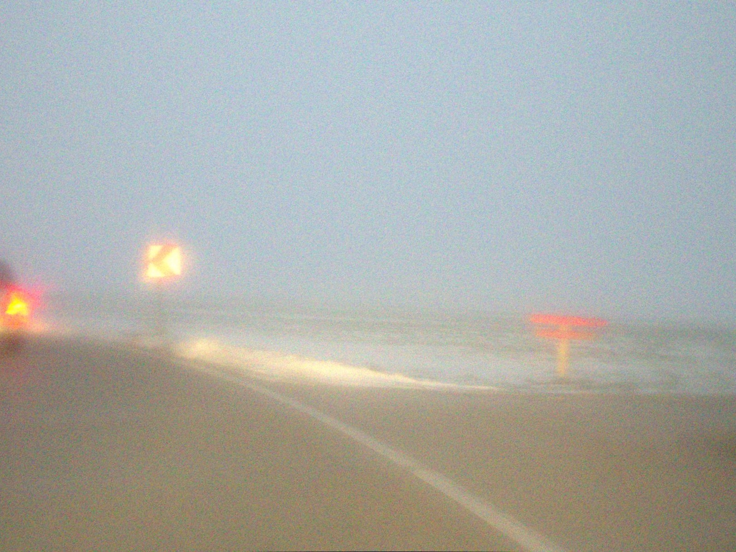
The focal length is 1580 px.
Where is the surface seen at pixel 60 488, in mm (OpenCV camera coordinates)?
(-2058, 1414, 10577)

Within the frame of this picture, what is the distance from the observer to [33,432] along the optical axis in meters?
13.7

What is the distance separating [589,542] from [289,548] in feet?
5.37

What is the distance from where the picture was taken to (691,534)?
8.81 metres

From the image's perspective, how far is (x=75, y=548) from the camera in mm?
8416

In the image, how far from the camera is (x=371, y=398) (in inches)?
697

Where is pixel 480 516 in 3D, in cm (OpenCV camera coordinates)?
(68, 144, 950)

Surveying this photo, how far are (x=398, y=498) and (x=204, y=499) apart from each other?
48.9 inches

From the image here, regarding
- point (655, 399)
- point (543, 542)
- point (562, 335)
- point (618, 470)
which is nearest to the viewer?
point (543, 542)

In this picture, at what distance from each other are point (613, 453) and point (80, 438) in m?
4.50

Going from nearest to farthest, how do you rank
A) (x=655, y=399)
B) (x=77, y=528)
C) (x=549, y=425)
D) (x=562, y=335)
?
(x=77, y=528)
(x=549, y=425)
(x=655, y=399)
(x=562, y=335)

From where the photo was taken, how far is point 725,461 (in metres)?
11.8

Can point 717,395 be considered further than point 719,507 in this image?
Yes

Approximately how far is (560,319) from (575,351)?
503 mm

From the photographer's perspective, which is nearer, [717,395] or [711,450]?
[711,450]

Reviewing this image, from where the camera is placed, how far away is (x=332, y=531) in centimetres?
907

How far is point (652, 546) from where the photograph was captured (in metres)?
8.36

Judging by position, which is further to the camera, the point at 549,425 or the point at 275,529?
the point at 549,425

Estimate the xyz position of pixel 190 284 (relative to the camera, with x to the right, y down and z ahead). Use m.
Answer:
(-2.82, 0.13, 25.03)

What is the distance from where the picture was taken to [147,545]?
864cm

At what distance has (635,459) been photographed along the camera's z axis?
1187 centimetres

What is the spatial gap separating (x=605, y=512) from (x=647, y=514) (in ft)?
0.82

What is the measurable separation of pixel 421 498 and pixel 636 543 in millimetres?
1958
